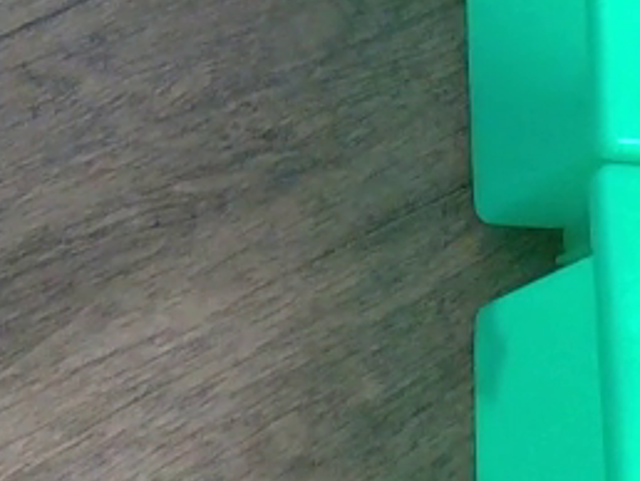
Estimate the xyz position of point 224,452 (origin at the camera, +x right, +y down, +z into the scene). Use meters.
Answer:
(-0.018, 0.042, 0.197)

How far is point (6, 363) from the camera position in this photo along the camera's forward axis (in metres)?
0.19

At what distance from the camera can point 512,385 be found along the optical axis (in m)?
0.18

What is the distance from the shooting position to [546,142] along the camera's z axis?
0.17m

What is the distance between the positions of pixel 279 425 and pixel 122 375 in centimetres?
3.2

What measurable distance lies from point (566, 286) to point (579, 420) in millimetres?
25

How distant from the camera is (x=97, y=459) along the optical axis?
192mm

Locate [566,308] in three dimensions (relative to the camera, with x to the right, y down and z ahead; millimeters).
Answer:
(42, 11, 161)

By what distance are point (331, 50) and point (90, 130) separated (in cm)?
5.4

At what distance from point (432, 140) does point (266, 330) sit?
0.06m

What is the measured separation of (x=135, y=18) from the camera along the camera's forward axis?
0.21 metres

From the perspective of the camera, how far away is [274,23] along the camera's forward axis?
221 millimetres

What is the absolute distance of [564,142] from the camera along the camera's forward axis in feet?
0.53

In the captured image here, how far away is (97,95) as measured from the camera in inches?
8.21

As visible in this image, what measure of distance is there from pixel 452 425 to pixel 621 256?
8.2cm

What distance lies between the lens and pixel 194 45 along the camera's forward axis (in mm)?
216

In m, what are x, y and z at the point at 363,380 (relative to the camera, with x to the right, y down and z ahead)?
(0.009, 0.030, 0.207)

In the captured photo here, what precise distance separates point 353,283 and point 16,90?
0.248 ft
